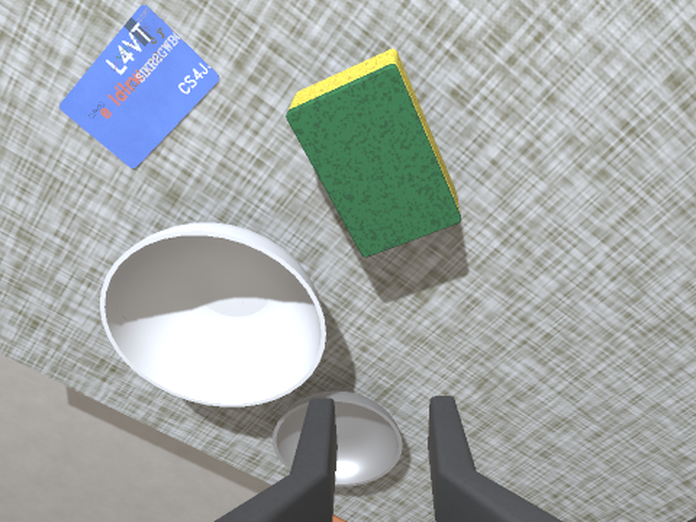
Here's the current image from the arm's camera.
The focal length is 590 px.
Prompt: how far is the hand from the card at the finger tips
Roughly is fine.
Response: The gap is 29 cm.

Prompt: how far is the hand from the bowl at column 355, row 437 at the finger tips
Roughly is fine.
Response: The gap is 39 cm.

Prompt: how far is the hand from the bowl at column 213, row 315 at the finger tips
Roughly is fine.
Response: The gap is 33 cm.

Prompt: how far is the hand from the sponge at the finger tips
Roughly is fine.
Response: The gap is 22 cm.

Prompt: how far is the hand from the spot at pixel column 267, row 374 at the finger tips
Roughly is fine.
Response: The gap is 31 cm.

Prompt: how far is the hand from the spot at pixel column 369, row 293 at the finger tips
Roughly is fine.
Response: The gap is 30 cm.

